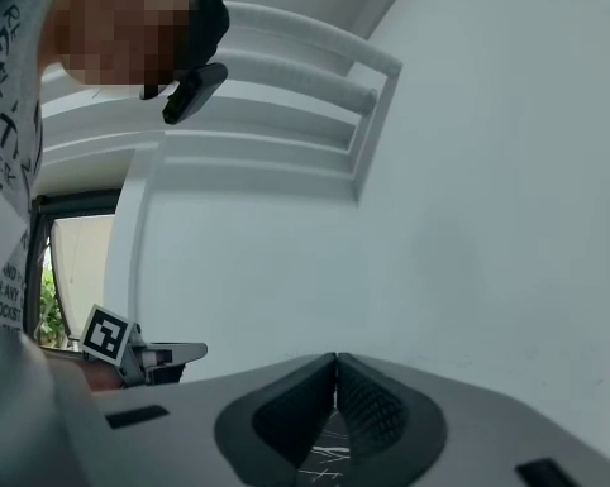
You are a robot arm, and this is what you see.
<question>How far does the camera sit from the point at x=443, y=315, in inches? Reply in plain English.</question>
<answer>Along the camera's viewing axis, the point at x=443, y=315 is 17.6 inches out.</answer>
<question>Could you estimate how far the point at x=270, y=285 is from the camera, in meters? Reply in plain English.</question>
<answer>From the viewpoint of this photo, the point at x=270, y=285 is 0.709 meters away.</answer>
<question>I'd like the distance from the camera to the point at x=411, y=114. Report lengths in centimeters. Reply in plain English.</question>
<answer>Seen from the camera, the point at x=411, y=114 lies at a depth of 57.2 centimeters.</answer>
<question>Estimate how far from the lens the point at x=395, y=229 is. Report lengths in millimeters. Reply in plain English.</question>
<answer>Relative to the camera, the point at x=395, y=229 sits at a depth of 673 millimeters.</answer>
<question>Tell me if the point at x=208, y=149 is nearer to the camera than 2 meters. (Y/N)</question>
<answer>Y</answer>
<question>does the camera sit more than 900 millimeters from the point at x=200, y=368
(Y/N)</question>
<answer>N</answer>
